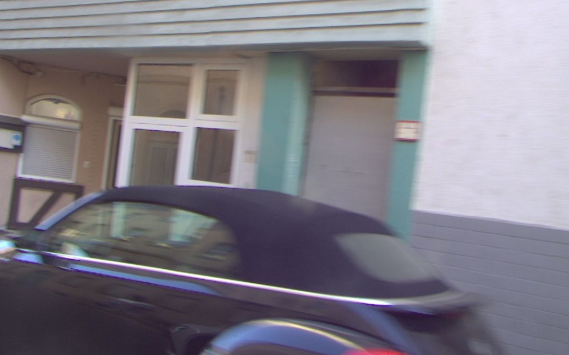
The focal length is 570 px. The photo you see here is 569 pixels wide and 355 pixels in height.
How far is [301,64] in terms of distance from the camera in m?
6.81

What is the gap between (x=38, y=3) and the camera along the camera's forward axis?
9.42m

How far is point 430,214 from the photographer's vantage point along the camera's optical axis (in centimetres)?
566

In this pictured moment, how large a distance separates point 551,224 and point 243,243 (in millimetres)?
3333

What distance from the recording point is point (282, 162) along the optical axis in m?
6.79

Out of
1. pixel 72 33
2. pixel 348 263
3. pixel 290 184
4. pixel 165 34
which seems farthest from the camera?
pixel 72 33

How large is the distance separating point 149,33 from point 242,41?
1597 mm

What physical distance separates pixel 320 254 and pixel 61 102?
9257mm

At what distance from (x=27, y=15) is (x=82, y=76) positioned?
1550 mm

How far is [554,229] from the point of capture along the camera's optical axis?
4.87 metres

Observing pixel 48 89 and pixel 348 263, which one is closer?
pixel 348 263

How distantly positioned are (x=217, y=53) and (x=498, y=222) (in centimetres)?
401

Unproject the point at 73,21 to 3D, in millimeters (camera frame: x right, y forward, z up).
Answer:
(-2971, 8887, 2154)

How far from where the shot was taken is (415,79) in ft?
19.2

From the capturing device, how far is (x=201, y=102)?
7.99 m

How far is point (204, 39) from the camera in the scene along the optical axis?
7373 millimetres

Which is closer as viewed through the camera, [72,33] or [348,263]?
[348,263]

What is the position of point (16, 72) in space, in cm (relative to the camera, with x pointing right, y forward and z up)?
(-447, 1060, 170)

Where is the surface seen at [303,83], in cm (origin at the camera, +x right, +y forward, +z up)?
(24, 688, 107)

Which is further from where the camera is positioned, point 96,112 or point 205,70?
point 96,112

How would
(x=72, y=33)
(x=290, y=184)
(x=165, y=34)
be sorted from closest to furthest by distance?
(x=290, y=184) < (x=165, y=34) < (x=72, y=33)

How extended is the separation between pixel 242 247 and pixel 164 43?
5.41m

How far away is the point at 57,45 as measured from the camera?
355 inches
